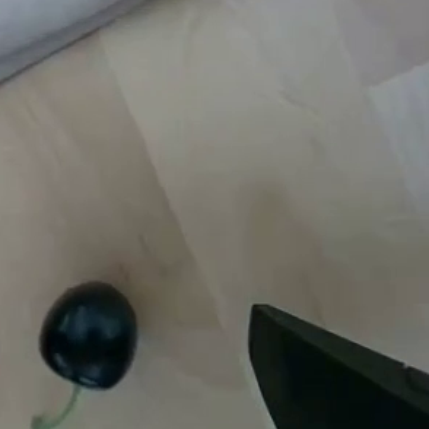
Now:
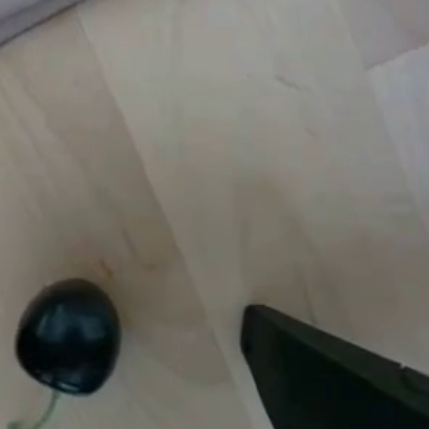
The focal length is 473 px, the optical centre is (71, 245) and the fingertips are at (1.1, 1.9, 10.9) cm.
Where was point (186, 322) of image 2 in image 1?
[197, 321]
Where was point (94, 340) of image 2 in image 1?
[112, 339]
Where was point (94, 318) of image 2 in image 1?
[113, 318]
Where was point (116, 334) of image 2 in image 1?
[132, 333]
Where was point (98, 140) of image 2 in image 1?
[116, 154]
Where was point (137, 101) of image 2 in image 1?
[153, 117]
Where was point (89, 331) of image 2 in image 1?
[108, 331]
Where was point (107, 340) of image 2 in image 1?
[124, 339]
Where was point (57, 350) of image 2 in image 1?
[78, 348]
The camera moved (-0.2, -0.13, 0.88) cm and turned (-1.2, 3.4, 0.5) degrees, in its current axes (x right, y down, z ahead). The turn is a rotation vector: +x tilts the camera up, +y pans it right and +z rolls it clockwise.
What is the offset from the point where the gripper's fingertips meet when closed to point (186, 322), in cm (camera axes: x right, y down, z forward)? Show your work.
Same point in image 1: (197, 321)
Lens distortion: small
Corrected for the turn = (197, 321) rotated by (1.2, -3.4, -0.5) degrees = (168, 309)
Parallax in x = 168 − 186 = -18 px
Pixels from centre = 168 − 71 = 97 px
Depth = (focal length × move right − pixels from centre × move ahead) / parallax = (473 × (-0.2) − 97 × 0.88) / (-18) = (-94.6 − 85.36) / (-18) = -179.96 / (-18) = 10.0 cm
Right of the camera = (x − centre x) × depth / focal length = (186 − 71) × 10.0 / 473 = 2.4 cm
Down from the camera = (y − centre y) × depth / focal length = (322 − 245) × 10.0 / 473 = 1.6 cm
Offset = (right, down, depth) − fingertips = (2.4, 1.6, 10.0) − (1.1, 1.9, 10.9) = (1.3, -0.3, -0.9) cm
Would the fingertips close on that exact spot? yes
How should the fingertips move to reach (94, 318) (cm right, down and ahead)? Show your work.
Same point in image 1: (113, 318)
Lens distortion: small
Corrected for the turn = (113, 318) rotated by (1.2, -3.4, -0.5) degrees = (85, 307)
Parallax in y = 307 − 318 = -11 px
Pixels from centre = 307 − 245 = 62 px
Depth = (focal length × move down − pixels from centre × move ahead) / parallax = (473 × (-0.13) − 62 × 0.88) / (-11) = (-61.49 − 54.56) / (-11) = -116.05 / (-11) = 10.5 cm
Right of the camera = (x − centre x) × depth / focal length = (94 − 71) × 10.5 / 473 = 0.5 cm
Down from the camera = (y − centre y) × depth / focal length = (318 − 245) × 10.5 / 473 = 1.6 cm
Offset = (right, down, depth) − fingertips = (0.5, 1.6, 10.5) − (1.1, 1.9, 10.9) = (-0.6, -0.3, -0.4) cm
Would the fingertips close on that exact spot? yes
